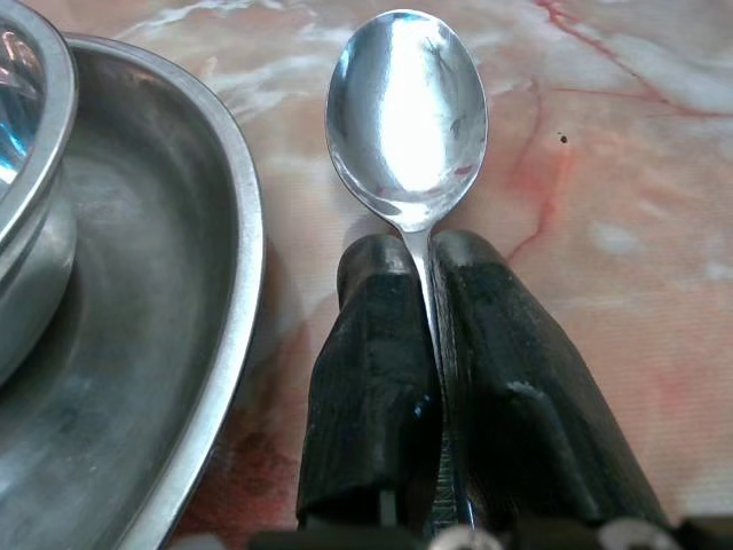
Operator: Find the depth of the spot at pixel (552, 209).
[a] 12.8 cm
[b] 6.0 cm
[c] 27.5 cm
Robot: a
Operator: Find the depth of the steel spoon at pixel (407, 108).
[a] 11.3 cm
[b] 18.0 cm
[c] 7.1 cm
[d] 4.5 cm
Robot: a
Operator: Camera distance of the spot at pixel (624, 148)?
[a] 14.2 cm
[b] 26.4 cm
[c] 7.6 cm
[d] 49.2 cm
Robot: a
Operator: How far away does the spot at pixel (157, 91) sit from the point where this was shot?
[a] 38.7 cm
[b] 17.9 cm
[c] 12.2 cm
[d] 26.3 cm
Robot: c
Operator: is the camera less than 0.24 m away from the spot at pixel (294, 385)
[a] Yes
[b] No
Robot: a
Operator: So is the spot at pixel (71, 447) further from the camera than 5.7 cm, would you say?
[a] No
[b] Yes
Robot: b
